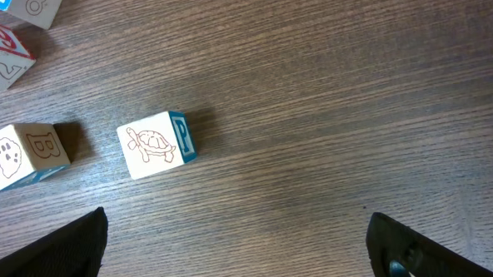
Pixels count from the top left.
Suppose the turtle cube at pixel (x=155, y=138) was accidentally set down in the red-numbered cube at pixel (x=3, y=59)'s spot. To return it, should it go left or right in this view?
right

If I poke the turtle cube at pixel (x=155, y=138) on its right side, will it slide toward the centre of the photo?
no

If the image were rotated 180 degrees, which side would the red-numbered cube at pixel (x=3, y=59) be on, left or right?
right

